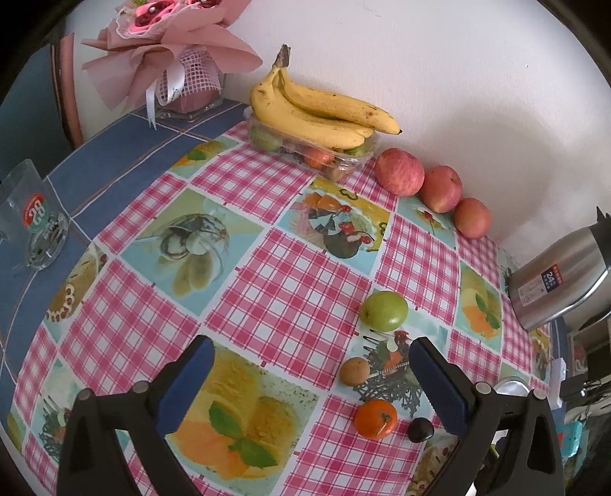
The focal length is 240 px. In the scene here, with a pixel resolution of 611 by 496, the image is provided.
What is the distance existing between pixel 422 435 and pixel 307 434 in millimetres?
110

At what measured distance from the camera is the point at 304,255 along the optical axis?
244 mm

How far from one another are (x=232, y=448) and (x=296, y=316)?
0.133 meters

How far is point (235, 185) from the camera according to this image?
0.263 metres

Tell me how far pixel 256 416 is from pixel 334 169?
0.299m

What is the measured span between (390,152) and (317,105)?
0.128 metres

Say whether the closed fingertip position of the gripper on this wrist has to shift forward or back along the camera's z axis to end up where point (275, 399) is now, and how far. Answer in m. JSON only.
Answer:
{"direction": "forward", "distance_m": 0.041}

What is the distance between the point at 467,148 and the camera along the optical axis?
29.3 centimetres

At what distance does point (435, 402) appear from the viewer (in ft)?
0.245

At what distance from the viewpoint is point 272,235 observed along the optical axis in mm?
245

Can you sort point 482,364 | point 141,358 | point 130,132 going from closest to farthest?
point 141,358
point 482,364
point 130,132

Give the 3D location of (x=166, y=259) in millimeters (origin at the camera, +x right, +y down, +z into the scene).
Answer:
(-142, -9, 201)

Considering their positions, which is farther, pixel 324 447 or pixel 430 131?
pixel 430 131

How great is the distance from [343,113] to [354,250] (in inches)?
7.76

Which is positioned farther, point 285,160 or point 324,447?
point 285,160

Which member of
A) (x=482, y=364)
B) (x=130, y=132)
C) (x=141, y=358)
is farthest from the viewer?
(x=130, y=132)

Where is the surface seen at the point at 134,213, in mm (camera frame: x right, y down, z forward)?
(-206, -65, 213)

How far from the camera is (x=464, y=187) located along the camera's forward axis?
34.7 centimetres

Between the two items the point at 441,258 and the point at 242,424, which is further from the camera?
the point at 441,258

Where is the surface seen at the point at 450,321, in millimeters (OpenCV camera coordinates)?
(177, 66, 253)

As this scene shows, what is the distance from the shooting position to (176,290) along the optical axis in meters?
0.191

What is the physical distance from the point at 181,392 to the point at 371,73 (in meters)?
0.434

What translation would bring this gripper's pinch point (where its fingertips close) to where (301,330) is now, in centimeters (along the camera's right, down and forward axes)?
(-0.8, 2.1, 7.6)

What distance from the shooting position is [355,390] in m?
0.190

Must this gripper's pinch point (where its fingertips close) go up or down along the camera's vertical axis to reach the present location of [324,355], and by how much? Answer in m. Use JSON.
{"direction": "down", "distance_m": 0.043}

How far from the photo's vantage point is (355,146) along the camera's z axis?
0.924 feet

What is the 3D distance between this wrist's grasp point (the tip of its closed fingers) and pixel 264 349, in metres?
0.078
